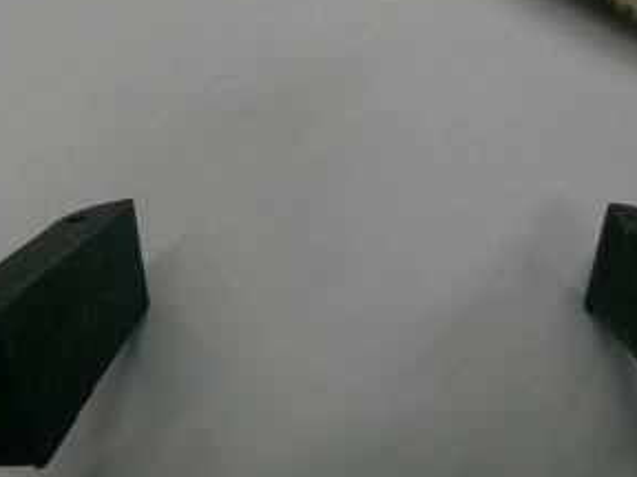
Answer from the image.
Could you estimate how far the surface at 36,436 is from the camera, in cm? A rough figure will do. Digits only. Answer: 6
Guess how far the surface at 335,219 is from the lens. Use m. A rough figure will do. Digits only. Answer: 0.11
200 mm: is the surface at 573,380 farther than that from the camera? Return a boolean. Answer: False
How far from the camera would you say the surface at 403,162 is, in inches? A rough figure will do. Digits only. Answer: 4
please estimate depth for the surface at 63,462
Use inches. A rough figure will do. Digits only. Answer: 3
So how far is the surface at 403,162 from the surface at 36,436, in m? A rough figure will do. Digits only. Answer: 0.09
